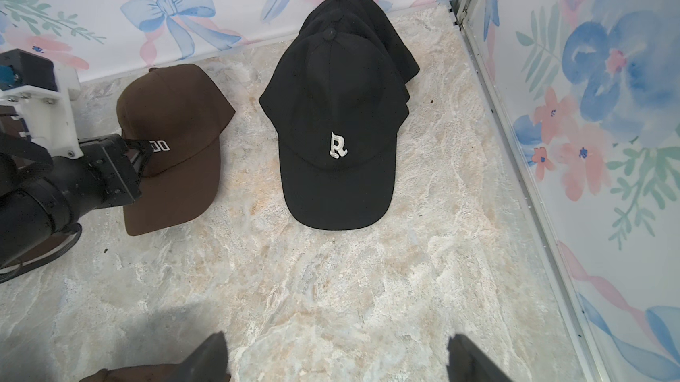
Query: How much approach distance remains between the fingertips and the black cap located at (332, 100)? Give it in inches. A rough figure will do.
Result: Still 11 in.
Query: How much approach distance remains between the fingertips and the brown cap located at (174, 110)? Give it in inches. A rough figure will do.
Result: Still 13 in.
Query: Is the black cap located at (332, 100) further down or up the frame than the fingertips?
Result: The black cap located at (332, 100) is further up in the frame.
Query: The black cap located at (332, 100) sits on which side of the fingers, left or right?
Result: It's left for the black cap located at (332, 100).
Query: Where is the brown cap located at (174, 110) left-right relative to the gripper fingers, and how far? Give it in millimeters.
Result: 240 mm left, roughly.
